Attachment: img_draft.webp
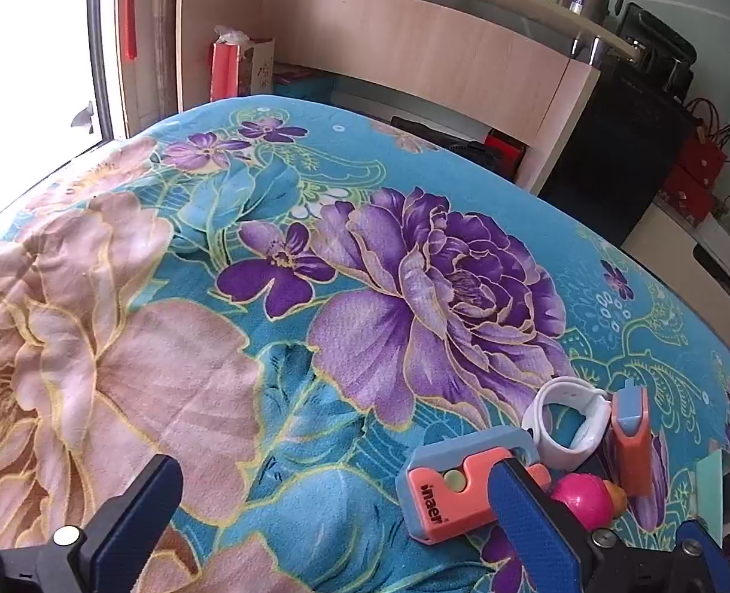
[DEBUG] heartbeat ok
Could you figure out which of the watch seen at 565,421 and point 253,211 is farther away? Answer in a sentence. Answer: Measured from the camera, the farther of the watch seen at 565,421 and point 253,211 is point 253,211.
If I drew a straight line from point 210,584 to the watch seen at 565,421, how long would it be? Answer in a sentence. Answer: Measured point to point, point 210,584 and the watch seen at 565,421 are 8.1 inches apart.
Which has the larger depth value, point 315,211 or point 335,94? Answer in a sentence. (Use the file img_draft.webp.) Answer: Between point 315,211 and point 335,94, the object deeper in the scene is point 335,94.
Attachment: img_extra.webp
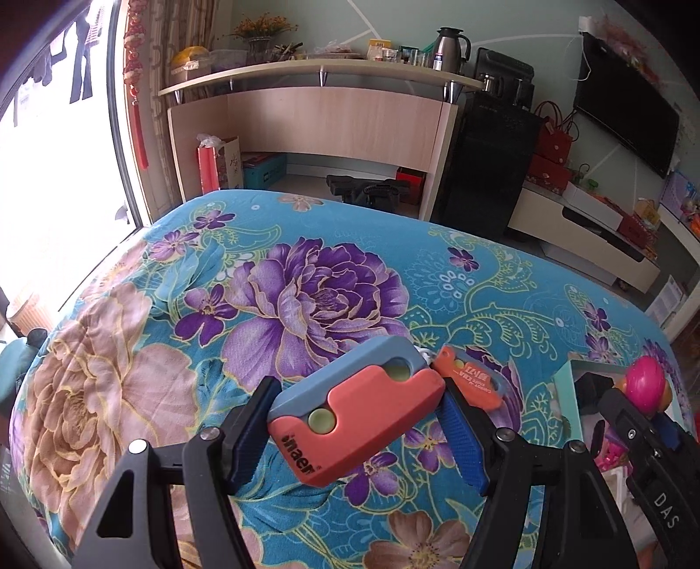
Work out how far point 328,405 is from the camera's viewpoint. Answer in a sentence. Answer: The estimated depth of point 328,405 from the camera is 3.7 inches.
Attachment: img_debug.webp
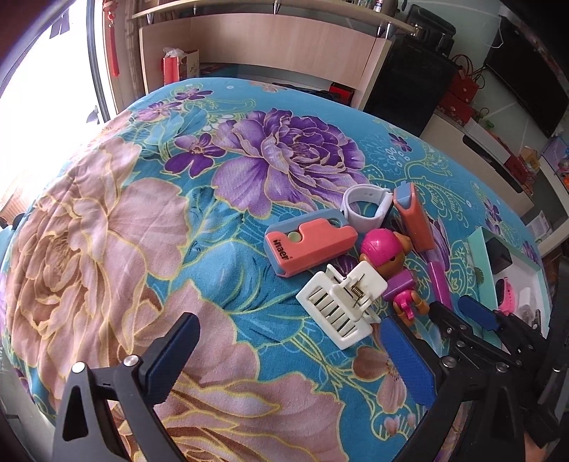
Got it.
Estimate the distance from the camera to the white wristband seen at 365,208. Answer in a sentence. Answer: From the look of it, the white wristband seen at 365,208 is 8.5 inches from the camera.
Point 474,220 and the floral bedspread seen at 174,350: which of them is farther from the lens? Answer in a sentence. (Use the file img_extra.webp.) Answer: When point 474,220 and the floral bedspread seen at 174,350 are compared by camera distance, the farther is point 474,220.
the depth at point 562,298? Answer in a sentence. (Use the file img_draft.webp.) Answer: Point 562,298 has a depth from the camera of 10.3 inches.
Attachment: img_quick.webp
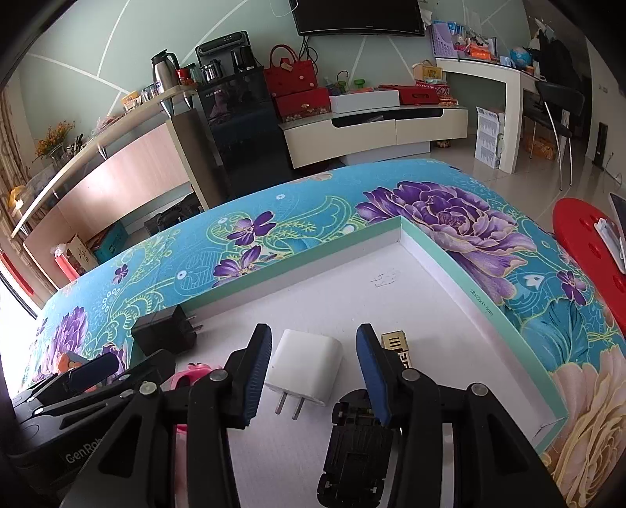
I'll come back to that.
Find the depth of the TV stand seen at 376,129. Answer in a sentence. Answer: The TV stand seen at 376,129 lies at roughly 45.6 inches from the camera.
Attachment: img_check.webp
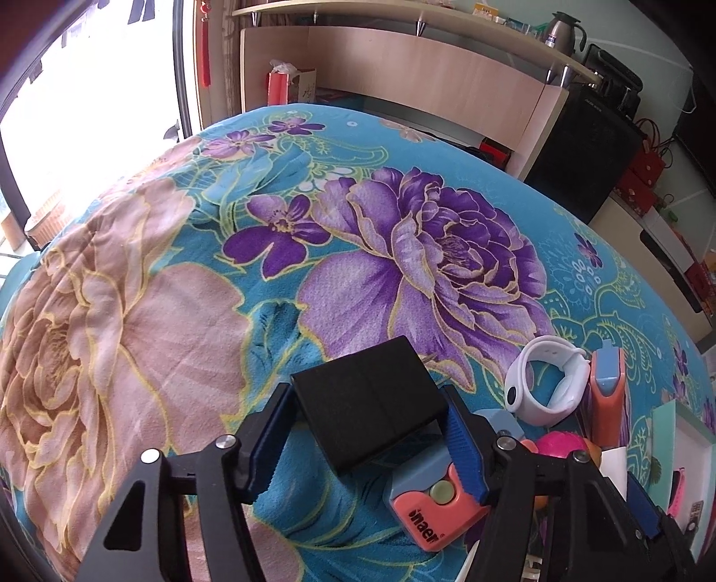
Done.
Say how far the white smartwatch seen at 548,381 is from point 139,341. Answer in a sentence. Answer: Between the white smartwatch seen at 548,381 and point 139,341, the distance is 9.6 inches.
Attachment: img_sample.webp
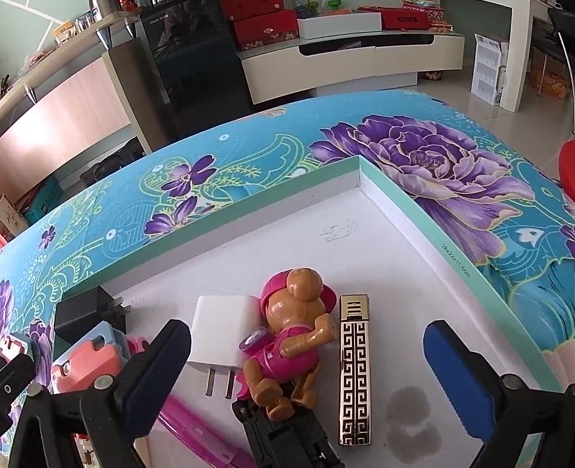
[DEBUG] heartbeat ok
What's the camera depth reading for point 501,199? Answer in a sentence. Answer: From where the picture was taken, point 501,199 is about 7.3 inches away.
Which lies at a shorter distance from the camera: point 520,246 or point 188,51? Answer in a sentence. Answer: When point 520,246 and point 188,51 are compared by distance to the camera, the closer is point 520,246.
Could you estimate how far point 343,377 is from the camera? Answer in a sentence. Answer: Looking through the camera, point 343,377 is about 4.7 inches away.
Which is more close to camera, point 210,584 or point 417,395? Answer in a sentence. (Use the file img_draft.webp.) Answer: Between point 210,584 and point 417,395, the lens is nearest to point 210,584.
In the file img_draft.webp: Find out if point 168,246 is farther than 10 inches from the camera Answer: No.
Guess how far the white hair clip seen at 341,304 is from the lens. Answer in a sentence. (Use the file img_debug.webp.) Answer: The distance from the camera to the white hair clip seen at 341,304 is 4.7 inches.
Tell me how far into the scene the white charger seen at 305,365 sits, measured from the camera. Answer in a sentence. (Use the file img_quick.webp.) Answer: The camera is separated from the white charger seen at 305,365 by 5.5 inches.
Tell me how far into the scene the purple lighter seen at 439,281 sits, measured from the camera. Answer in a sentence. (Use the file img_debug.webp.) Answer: The distance between the lens and the purple lighter seen at 439,281 is 7.1 inches.
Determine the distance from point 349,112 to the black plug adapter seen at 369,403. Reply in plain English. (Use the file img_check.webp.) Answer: Straight-line distance, point 349,112 to the black plug adapter seen at 369,403: 15.0 inches.
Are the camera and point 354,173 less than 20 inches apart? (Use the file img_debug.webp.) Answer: Yes.
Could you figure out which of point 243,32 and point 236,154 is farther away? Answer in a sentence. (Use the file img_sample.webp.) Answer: In terms of distance to the camera, between point 243,32 and point 236,154 the larger belongs to point 243,32.
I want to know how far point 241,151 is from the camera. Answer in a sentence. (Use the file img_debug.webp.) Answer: The depth of point 241,151 is 8.7 inches.
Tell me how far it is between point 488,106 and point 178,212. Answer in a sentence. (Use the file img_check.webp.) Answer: Measured in 3D, the distance from point 488,106 to point 178,212 is 52.0 inches.
